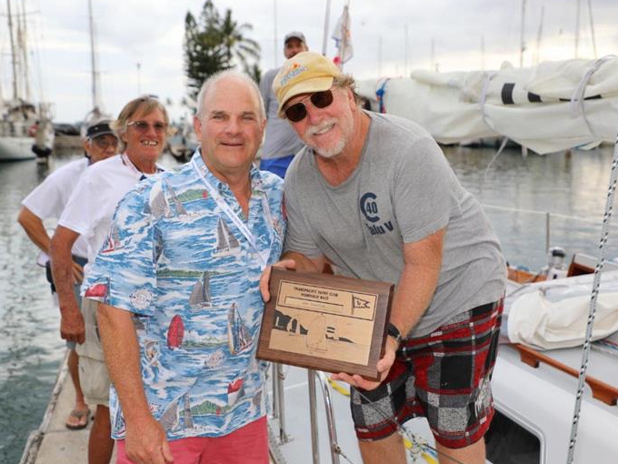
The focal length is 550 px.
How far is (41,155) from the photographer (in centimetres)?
4675

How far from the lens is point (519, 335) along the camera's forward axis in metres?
3.25

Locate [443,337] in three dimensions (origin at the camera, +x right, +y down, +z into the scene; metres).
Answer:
(0.52, 0.41, 2.15)

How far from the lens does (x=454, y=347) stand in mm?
2142

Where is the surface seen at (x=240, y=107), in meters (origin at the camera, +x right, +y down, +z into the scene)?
(-0.25, -0.45, 2.01)

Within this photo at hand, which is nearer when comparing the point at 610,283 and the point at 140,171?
the point at 140,171

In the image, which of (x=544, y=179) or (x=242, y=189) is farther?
(x=544, y=179)

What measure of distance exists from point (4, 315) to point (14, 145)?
4012 centimetres

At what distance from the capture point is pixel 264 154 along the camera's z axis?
4.81 meters

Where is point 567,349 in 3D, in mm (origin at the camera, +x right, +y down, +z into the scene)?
(1495, 680, 3219)

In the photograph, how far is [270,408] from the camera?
3700 mm

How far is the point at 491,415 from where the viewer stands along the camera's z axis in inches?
89.8

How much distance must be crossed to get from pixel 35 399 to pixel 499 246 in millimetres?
7295

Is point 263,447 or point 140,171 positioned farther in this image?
point 140,171

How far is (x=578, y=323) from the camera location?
316 cm

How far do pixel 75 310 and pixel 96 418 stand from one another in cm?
60

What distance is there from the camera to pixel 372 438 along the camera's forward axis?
2385 millimetres

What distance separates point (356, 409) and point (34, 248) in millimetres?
15510

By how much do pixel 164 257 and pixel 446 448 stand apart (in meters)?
1.34

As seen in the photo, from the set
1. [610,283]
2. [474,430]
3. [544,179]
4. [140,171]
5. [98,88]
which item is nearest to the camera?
[474,430]

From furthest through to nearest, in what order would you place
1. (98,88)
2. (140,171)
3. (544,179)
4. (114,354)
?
(98,88) → (544,179) → (140,171) → (114,354)

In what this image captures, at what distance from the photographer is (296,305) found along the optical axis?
1.95 metres

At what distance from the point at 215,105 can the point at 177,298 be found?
704 mm
